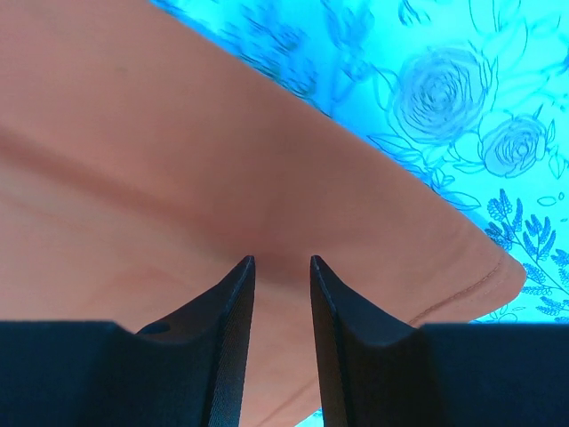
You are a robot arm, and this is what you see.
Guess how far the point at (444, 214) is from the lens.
160 mm
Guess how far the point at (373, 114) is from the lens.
139 mm
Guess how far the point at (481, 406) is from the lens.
29 mm
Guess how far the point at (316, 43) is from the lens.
125 mm
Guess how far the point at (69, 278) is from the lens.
178 mm
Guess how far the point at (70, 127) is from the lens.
140 mm
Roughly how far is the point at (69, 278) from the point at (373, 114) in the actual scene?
167 mm
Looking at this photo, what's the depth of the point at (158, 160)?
147 mm
